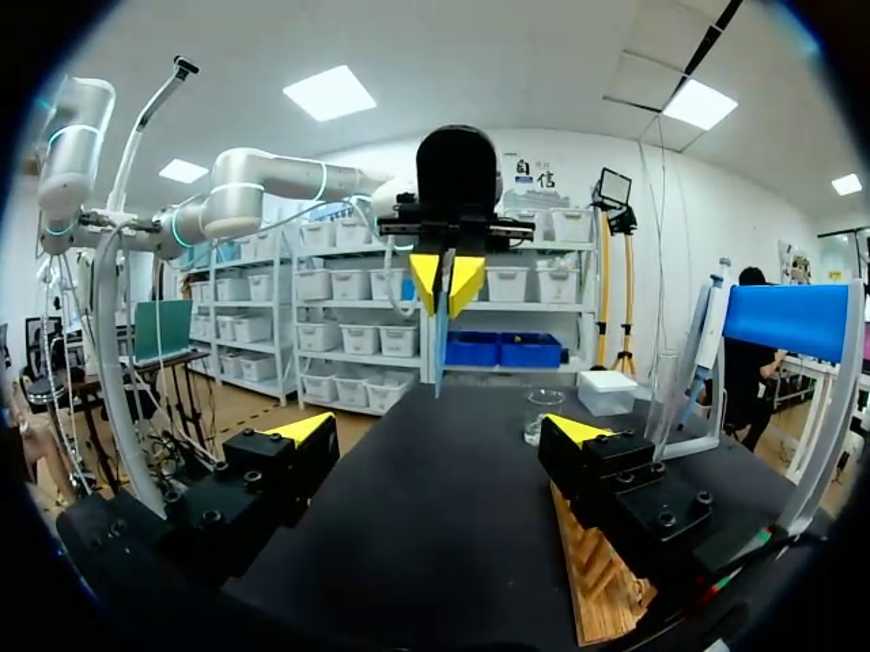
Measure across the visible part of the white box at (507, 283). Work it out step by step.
True size ≈ 23.5 cm
Edge pixels: (507, 266), (507, 302)
Size in pixels = 302 − 266 = 36 px
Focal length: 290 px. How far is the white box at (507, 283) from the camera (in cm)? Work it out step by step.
Depth = focal length × true size / size in pixels = 290 × 23.5 / 36 = 189.3 cm
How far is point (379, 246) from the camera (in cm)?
202.6
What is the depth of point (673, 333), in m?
2.06
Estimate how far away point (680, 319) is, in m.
2.04
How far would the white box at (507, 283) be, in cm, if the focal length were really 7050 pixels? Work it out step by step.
Depth = focal length × true size / size in pixels = 7050 × 23.5 / 36 = 4602.1 cm
